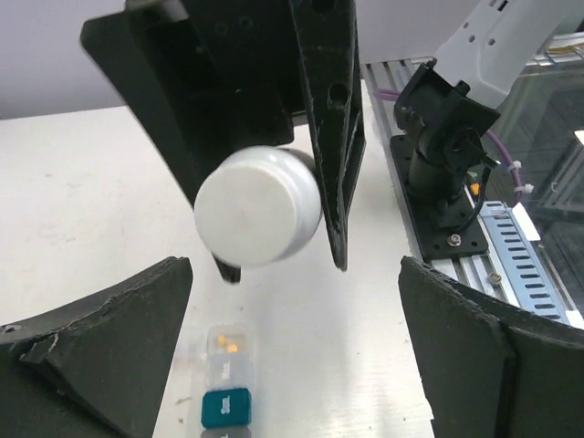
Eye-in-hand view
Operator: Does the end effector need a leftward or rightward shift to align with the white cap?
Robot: Left
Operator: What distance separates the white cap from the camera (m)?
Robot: 0.129 m
